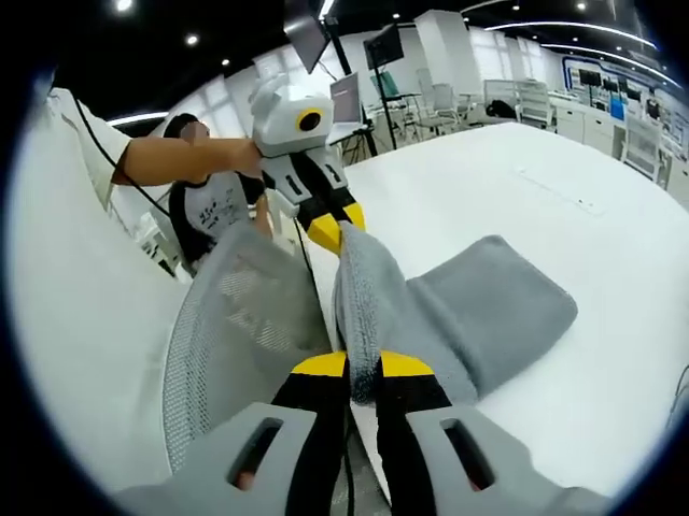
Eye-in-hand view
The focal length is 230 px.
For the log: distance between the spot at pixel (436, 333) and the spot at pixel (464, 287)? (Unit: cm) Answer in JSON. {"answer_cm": 8.5}
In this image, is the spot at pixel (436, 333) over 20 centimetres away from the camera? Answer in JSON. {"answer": true}
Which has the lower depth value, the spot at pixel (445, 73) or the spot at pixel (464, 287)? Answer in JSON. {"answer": "spot at pixel (464, 287)"}
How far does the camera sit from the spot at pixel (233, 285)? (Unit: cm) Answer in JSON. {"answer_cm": 28.3}
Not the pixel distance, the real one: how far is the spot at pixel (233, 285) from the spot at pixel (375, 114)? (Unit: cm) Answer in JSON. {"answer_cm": 244.4}
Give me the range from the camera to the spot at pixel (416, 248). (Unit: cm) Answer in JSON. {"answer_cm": 39.5}
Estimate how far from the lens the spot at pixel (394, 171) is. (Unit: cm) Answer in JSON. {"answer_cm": 70.0}
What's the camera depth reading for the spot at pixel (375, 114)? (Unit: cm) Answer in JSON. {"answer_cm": 214.2}
